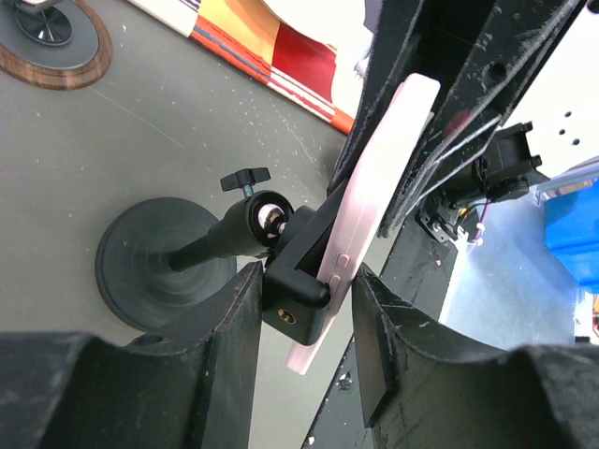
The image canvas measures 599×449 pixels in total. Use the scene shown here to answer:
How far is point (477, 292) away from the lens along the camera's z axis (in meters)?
0.568

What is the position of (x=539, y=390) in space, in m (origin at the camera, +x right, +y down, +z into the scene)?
(0.020, 0.014, 0.031)

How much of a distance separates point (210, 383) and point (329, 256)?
64 mm

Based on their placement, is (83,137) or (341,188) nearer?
(341,188)

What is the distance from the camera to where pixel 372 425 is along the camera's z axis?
0.092 meters

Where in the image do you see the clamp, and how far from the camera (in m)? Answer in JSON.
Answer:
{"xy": [295, 285], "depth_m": 0.124}

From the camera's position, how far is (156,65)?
0.341 meters

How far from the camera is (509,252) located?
2.187 ft

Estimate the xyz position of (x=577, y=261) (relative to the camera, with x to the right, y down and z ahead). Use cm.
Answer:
(57.8, 7.7, 76.3)

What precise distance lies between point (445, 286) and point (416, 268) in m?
0.066

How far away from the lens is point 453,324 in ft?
1.678

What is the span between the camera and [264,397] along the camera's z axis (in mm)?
327

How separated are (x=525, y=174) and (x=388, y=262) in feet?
0.672

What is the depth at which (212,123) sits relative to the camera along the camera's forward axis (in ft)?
1.189

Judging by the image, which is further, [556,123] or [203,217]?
[556,123]

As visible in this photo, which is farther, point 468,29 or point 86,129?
point 86,129

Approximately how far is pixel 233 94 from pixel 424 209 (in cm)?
30.9

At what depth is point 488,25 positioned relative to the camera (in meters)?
0.128
